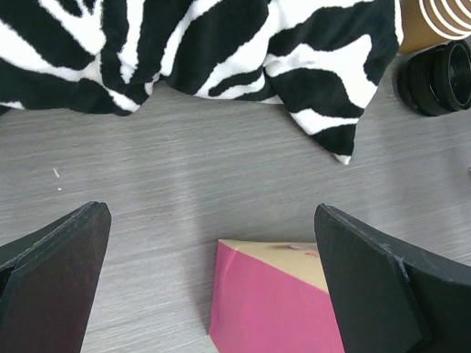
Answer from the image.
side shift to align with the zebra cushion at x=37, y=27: left: 5.1 in
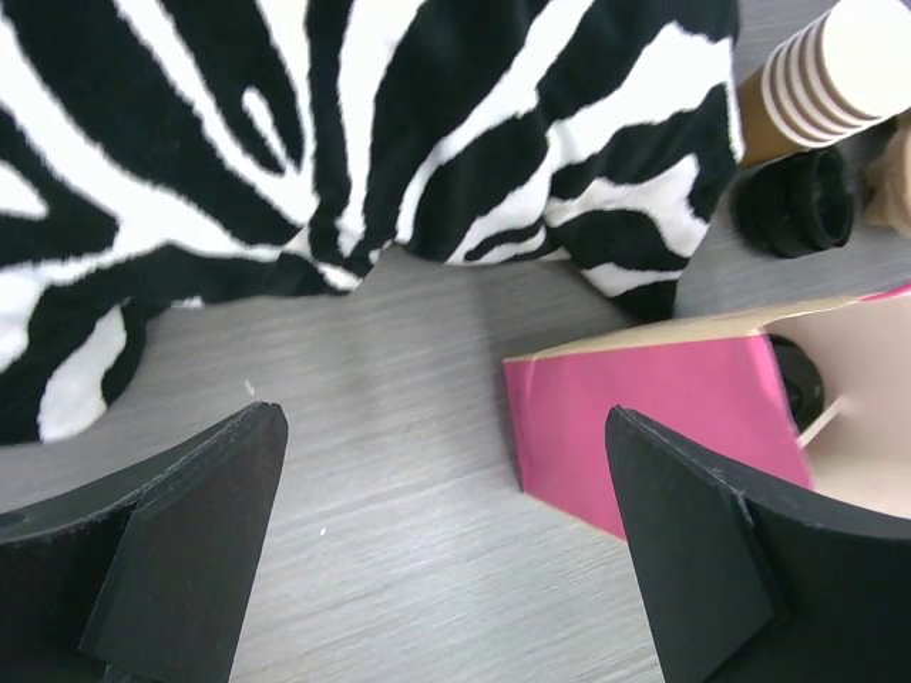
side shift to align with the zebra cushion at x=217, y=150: left: 4.5 in
